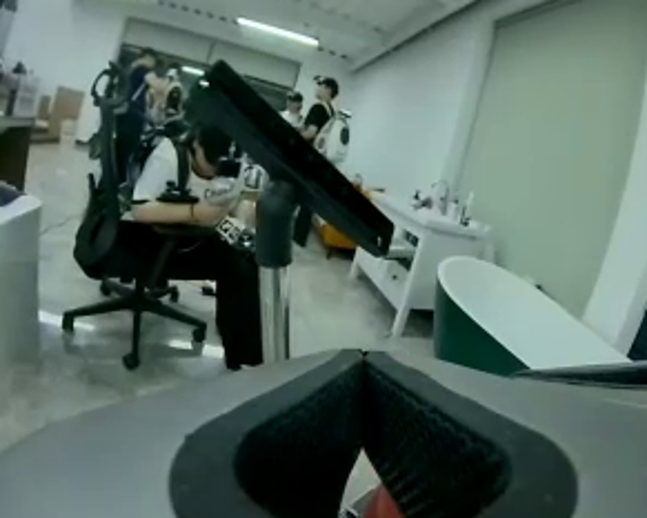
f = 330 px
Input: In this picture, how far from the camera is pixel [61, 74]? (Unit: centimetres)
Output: 407.9
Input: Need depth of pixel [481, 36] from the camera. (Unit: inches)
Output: 89.9
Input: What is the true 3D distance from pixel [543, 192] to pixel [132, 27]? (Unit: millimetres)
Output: 5703
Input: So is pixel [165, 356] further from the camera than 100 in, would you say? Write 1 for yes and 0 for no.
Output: 0
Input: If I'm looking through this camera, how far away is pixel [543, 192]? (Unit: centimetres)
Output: 182.9
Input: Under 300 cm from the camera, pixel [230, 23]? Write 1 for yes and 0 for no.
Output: 0
